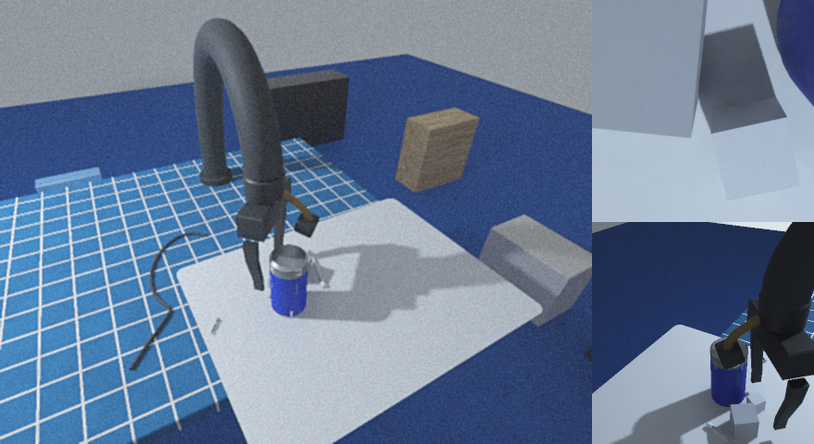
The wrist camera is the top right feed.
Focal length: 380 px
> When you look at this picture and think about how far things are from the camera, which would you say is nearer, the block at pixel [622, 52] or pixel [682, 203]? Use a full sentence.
Checking the block at pixel [622, 52] against pixel [682, 203], the one with less depth is the block at pixel [622, 52].
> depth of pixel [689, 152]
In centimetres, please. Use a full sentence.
The distance from the camera to pixel [689, 152] is 15.2 centimetres.
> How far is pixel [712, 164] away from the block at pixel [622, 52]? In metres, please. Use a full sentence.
The Euclidean distance from pixel [712, 164] to the block at pixel [622, 52] measures 0.069 metres.
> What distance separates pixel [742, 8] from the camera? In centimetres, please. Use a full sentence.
Measured from the camera, pixel [742, 8] is 13.5 centimetres away.
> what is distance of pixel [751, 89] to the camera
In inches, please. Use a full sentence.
Pixel [751, 89] sits 5.7 inches from the camera.
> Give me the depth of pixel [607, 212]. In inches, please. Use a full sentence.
The estimated depth of pixel [607, 212] from the camera is 6.4 inches.
